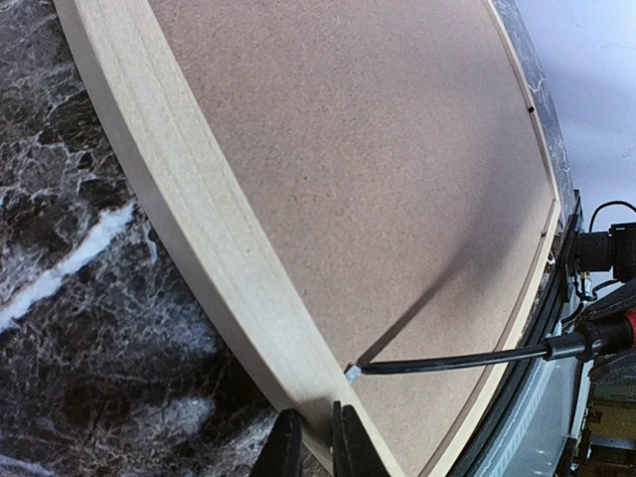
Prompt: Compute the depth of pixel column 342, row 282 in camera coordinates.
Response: approximately 110 millimetres

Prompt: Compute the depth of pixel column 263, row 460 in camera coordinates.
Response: approximately 63 millimetres

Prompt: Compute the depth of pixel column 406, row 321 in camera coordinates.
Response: approximately 129 millimetres

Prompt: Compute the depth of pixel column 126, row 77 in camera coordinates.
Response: approximately 66 millimetres

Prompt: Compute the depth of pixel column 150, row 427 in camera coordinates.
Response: approximately 83 millimetres

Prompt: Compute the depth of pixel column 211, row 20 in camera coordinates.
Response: approximately 86 millimetres

